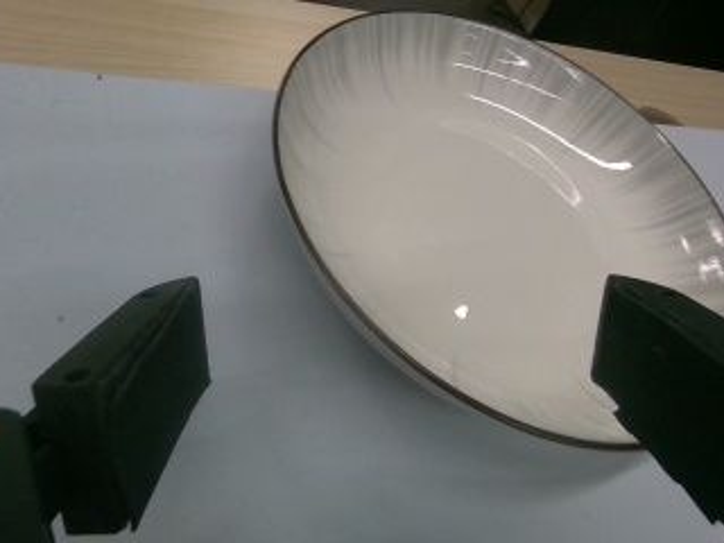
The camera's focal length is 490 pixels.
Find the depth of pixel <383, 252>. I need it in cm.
Approximately 16.7 centimeters.

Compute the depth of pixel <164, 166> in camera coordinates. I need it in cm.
Approximately 16.0 centimeters.

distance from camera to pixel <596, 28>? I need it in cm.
Approximately 124.8 centimeters.

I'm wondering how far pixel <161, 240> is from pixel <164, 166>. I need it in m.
Approximately 0.029 meters.

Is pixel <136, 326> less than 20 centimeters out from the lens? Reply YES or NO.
YES.

